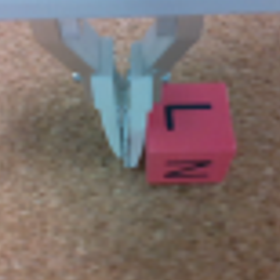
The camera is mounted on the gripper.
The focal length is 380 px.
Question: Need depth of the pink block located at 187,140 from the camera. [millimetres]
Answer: 167

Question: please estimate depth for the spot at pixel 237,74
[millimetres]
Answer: 212

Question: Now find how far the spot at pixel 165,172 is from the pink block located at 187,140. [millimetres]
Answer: 27

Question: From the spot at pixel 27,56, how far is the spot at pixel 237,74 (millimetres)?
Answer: 122

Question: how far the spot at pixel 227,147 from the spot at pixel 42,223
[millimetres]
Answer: 91

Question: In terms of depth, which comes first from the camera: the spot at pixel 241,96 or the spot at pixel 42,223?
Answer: spot at pixel 42,223

